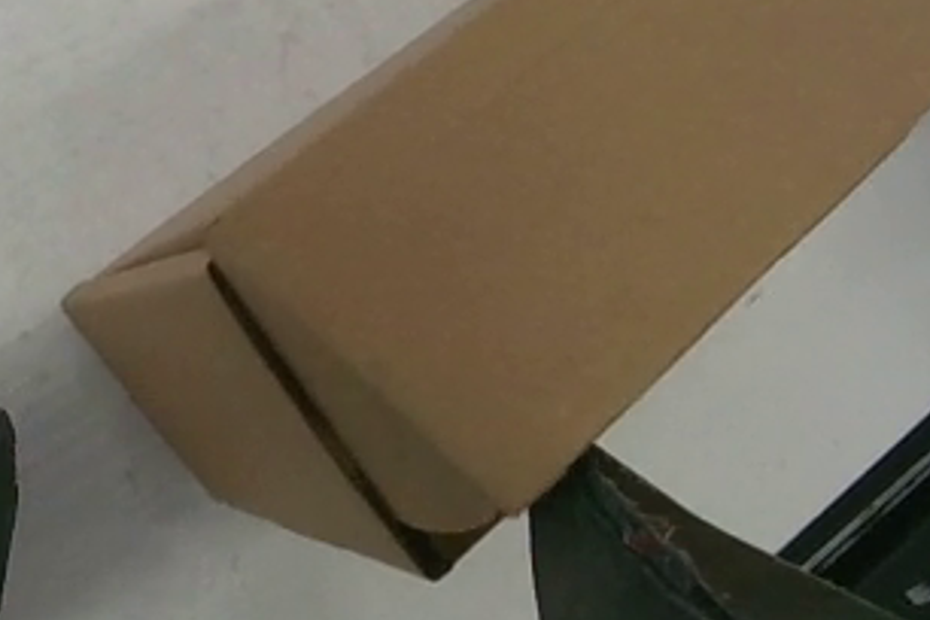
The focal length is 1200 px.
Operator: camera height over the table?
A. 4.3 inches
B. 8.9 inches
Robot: B. 8.9 inches
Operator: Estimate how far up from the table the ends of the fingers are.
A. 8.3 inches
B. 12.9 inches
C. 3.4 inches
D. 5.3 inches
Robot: C. 3.4 inches
